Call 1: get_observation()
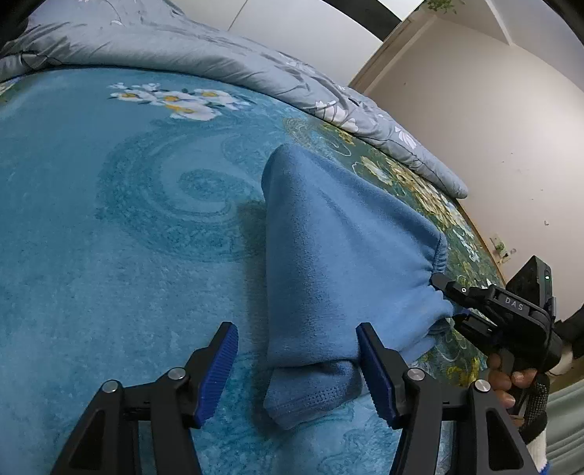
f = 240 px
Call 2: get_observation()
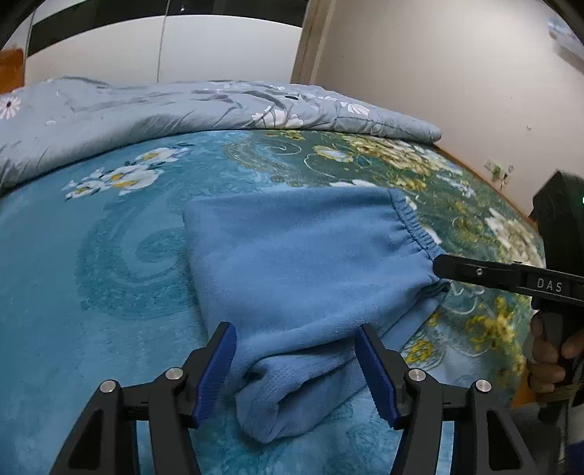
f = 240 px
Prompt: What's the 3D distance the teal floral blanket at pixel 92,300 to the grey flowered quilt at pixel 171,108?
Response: 45.9 centimeters.

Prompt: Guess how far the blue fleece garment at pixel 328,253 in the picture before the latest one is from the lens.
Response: 12.9 centimeters.

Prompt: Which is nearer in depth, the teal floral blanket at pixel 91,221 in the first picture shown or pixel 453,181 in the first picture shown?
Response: The teal floral blanket at pixel 91,221 in the first picture shown.

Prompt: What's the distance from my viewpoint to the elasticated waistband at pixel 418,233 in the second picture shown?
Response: 21.2 centimeters.

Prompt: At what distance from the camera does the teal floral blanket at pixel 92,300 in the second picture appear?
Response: 14.0 centimeters.

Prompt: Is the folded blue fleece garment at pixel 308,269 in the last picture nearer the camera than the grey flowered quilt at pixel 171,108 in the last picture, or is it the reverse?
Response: The folded blue fleece garment.

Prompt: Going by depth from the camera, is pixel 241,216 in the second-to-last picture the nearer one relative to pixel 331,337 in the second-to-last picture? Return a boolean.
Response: False

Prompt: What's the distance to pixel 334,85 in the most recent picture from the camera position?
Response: 278.4 centimeters.

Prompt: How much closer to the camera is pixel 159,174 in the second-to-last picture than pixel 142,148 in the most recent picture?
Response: 20.1 centimeters.

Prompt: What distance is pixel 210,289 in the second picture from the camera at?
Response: 13.1 centimeters.

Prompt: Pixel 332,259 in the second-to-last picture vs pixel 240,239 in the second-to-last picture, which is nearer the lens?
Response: Pixel 332,259 in the second-to-last picture.

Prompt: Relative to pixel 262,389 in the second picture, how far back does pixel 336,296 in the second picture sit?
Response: 5.2 centimeters.

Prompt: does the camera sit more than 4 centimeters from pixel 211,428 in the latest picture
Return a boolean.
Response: True

